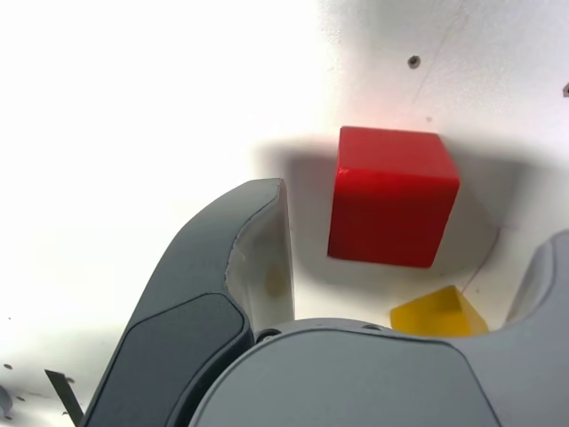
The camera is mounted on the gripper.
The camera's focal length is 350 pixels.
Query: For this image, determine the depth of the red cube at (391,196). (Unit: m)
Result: Roughly 0.111 metres from the viewpoint.
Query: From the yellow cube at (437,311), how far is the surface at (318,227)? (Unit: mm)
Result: The distance is about 76 millimetres.
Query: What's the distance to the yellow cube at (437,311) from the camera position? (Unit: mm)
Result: I'd say 179 millimetres.
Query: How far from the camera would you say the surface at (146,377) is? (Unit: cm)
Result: That's 6.1 centimetres.
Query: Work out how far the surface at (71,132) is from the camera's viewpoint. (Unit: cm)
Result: Close to 17.0 centimetres.
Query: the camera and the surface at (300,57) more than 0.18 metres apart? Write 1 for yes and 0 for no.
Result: 0
